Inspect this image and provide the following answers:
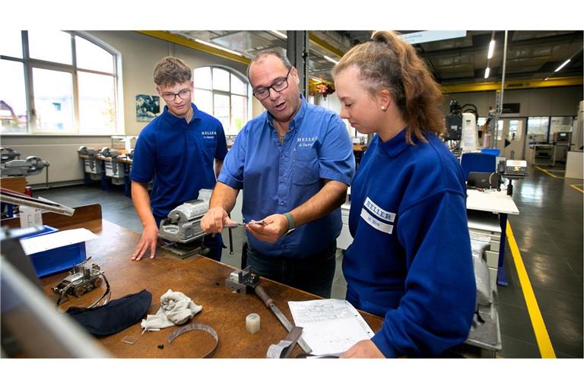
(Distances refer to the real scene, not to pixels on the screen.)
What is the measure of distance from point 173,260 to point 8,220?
0.90 metres

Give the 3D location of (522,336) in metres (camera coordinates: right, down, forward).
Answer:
(1.46, 0.90, 2.05)

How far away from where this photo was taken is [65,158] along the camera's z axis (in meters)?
6.61

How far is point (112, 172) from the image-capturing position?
242 inches

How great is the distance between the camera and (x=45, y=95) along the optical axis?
21.1ft

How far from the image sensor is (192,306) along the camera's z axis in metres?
0.93

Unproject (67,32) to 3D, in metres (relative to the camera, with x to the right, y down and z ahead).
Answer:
(-4.48, -3.24, 6.46)

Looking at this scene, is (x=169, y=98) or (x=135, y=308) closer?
(x=135, y=308)

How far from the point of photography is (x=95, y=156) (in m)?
6.38

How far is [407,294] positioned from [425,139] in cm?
36

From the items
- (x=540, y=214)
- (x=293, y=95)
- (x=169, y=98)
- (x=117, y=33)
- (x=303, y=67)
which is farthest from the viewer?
(x=117, y=33)

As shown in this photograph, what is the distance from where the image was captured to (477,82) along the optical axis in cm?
1346

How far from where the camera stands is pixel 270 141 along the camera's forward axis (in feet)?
4.40

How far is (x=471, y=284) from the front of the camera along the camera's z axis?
66cm

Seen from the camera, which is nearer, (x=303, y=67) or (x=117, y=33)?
(x=303, y=67)

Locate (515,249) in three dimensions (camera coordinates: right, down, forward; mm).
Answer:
(2480, 613, 3605)

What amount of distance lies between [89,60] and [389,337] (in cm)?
832

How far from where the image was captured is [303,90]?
7.83 ft

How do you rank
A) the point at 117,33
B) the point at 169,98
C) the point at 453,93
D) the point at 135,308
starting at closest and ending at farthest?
the point at 135,308 → the point at 169,98 → the point at 117,33 → the point at 453,93

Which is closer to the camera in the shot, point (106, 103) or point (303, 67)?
point (303, 67)

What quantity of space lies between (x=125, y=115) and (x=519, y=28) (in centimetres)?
802

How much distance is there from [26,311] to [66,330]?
0.14 ft

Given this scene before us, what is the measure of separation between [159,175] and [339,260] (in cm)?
204
